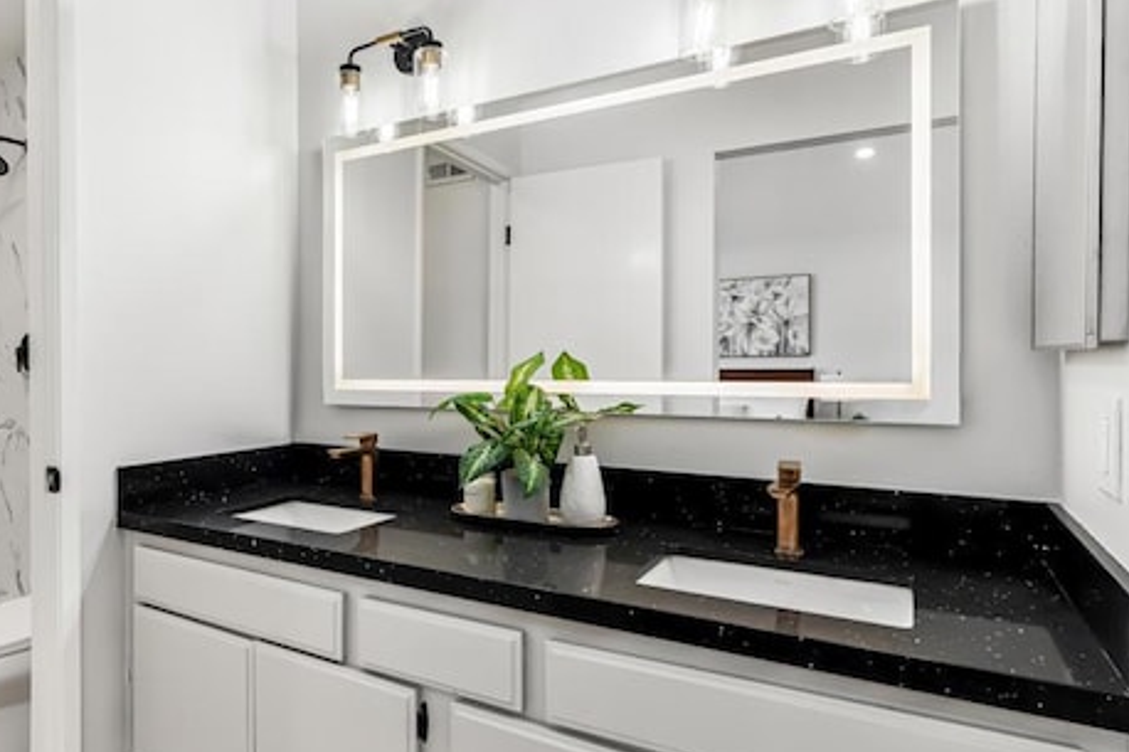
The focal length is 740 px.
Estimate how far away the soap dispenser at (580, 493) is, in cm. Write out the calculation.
Endpoints: (580, 453), (583, 526)
Physical size ≈ 15.5 cm
Size in pixels = √((583 − 580)² + (526 − 453)²) = 73 px
Depth = focal length × physical size / size in pixels = 740 × 15.5 / 73 = 157.1 cm
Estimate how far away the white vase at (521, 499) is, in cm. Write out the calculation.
Endpoints: (514, 469), (514, 520)
Physical size ≈ 11.4 cm
Size in pixels = 520 − 469 = 51 px
Depth = focal length × physical size / size in pixels = 740 × 11.4 / 51 = 165.4 cm
